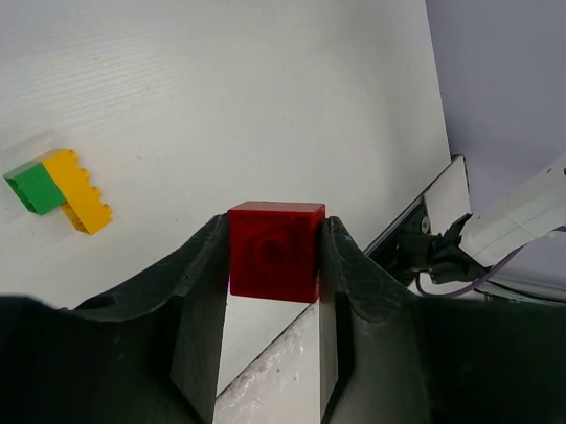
From what you can see, is the green brick @ (34, 186) narrow enough to fit between fingers opened to 1 centimeter? (Y/N)

N

If the yellow lego @ (90, 215) had to go to where the green brick @ (34, 186) is, what would the move be in the camera's left/right, up/down and forward/back directions? Measure in cm.

left 2.6; up 2.2; back 2.6

